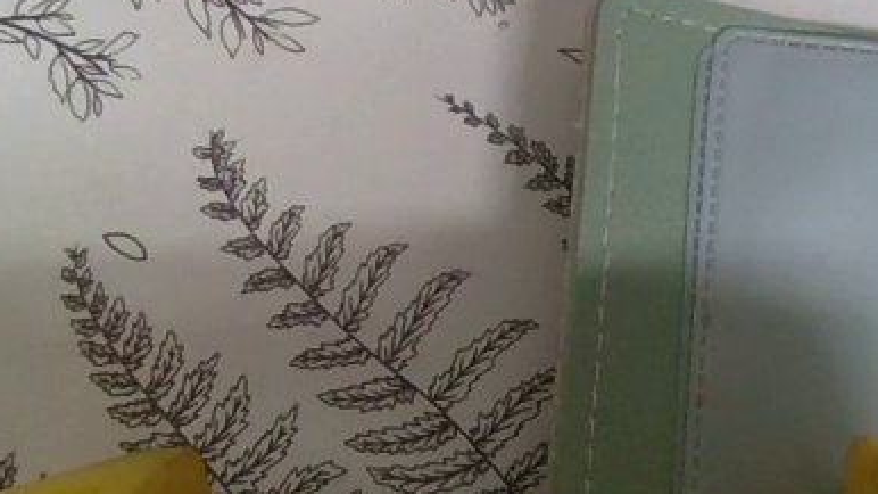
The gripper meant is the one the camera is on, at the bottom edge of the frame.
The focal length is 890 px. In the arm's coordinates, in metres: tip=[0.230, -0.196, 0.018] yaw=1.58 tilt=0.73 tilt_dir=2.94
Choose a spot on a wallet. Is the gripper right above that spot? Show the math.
Wallet: at (845, 235)
Spot straight below the gripper: (527, 480)
Offset right in the picture ≈ 0.036 m
Offset up in the picture ≈ 0.027 m
Picture right, in the arm's axes = (cos(yaw), sin(yaw)) = (cos(1.58), sin(1.58)) = (-0.009, 1.000)
Picture up, in the arm's axes = (-sin(yaw), cos(yaw)) = (-1.000, -0.009)
Move = offset right × picture right + offset up × picture up = 0.036 × (-0.009, 1.000) + 0.027 × (-1.000, -0.009) = (-0.027, 0.036) m
Goal = tip + move = (0.230, -0.196) + (-0.027, 0.036) = (0.203, -0.160) m
Length of the move = √((-0.027)² + 0.036²) = 0.045 m
Lined up (within 0.02 m)? 0.045 ≥ 0.02, so no
